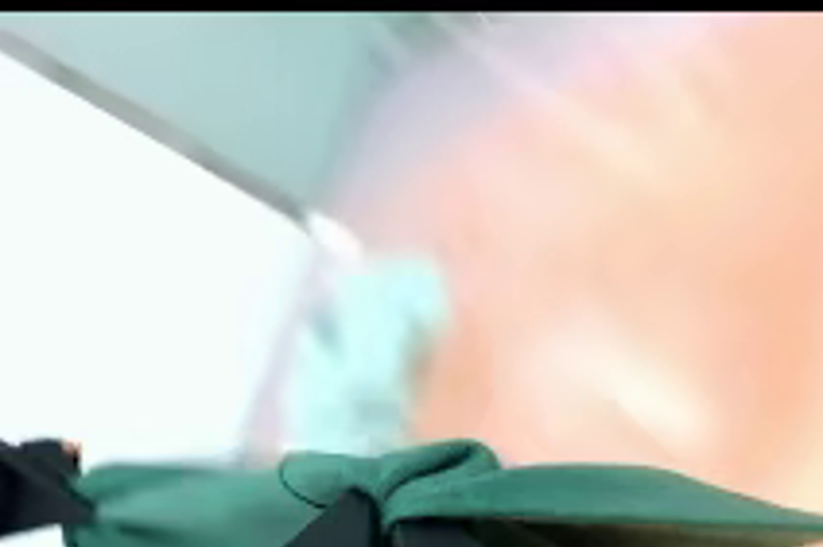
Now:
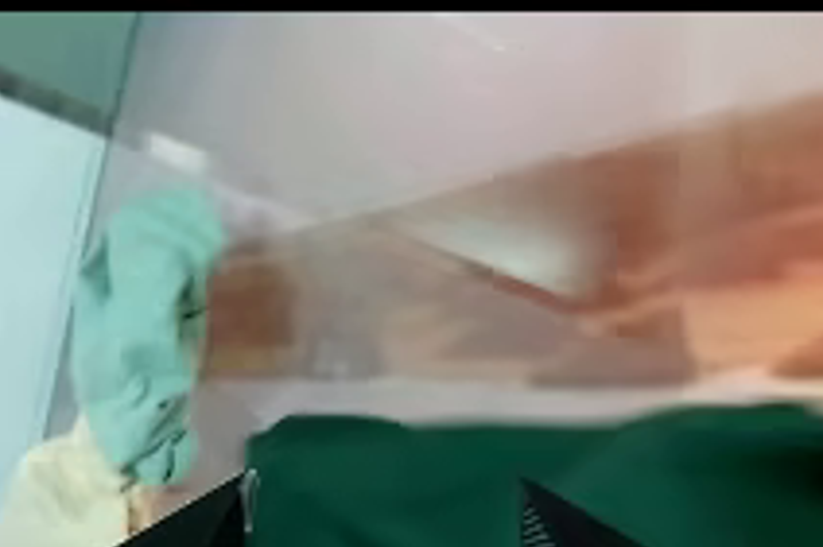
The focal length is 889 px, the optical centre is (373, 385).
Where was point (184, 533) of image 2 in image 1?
on the gripper
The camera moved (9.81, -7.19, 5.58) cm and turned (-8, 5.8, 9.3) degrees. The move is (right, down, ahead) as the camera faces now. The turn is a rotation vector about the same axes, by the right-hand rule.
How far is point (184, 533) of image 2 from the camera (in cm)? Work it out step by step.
Same point in image 1: it moves with the camera, so can't triangulate
Estimated depth ≈ 15.1 cm
